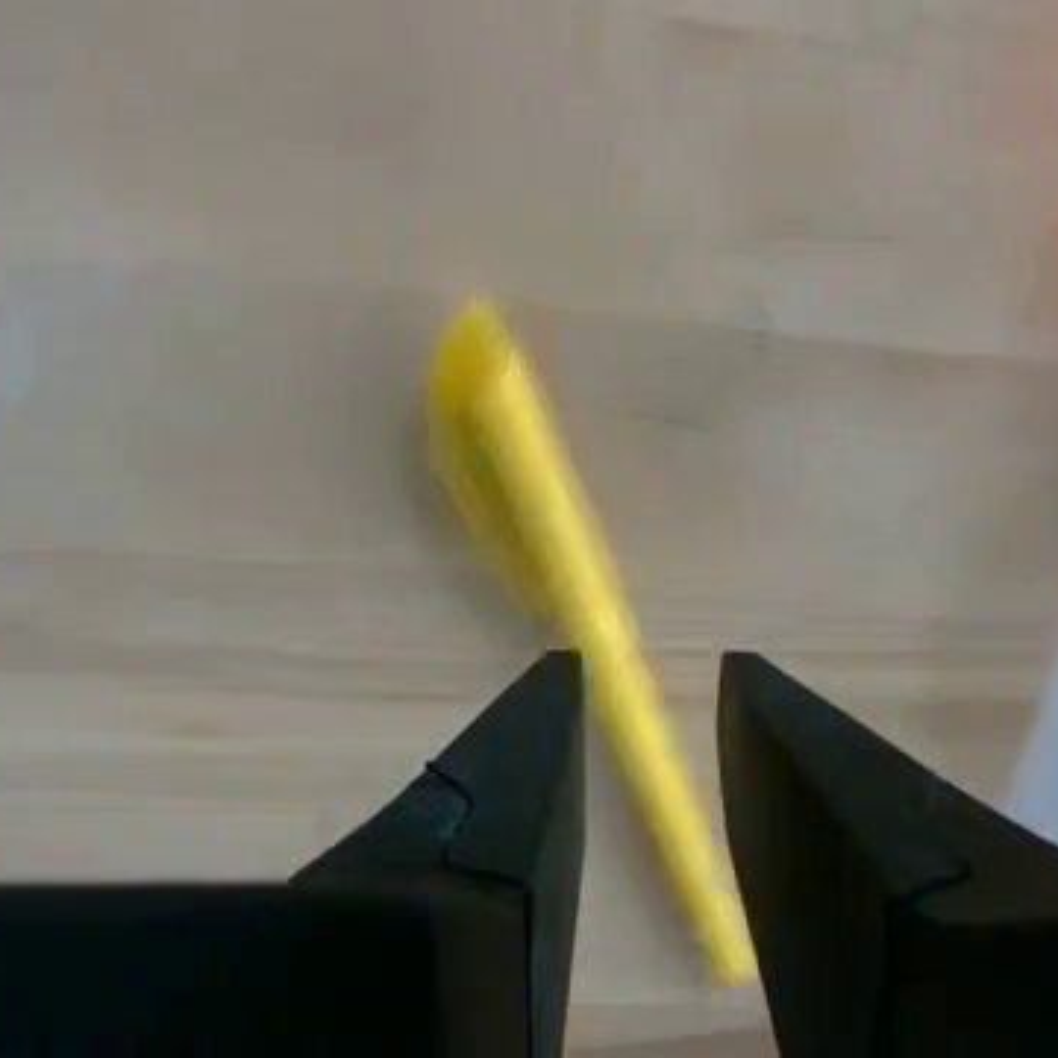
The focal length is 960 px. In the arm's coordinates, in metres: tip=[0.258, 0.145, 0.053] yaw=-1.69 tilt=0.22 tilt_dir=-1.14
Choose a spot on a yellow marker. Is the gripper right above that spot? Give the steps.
Yellow marker: pixel (501, 459)
Going straight down, the gripper lands at: (586, 588)
Error right in the picture ≈ -0.014 m
Error up in the picture ≈ 0.022 m
Picture right, in the arm's axes = (cos(yaw), sin(yaw)) = (cos(-1.69), sin(-1.69)) = (-0.119, -0.993)
Picture up, in the arm's axes = (-sin(yaw), cos(yaw)) = (0.993, -0.119)
Move = error right · picture right + error up · picture up = -0.014 · (-0.119, -0.993) + 0.022 · (0.993, -0.119) = (0.024, 0.011) m
Goal = tip + move = (0.258, 0.145) + (0.024, 0.011) = (0.282, 0.156) m
Distance to move = √(0.024² + 0.011²) = 0.026 m
Lined up (within 0.02 m)? 0.026 ≥ 0.02, so no
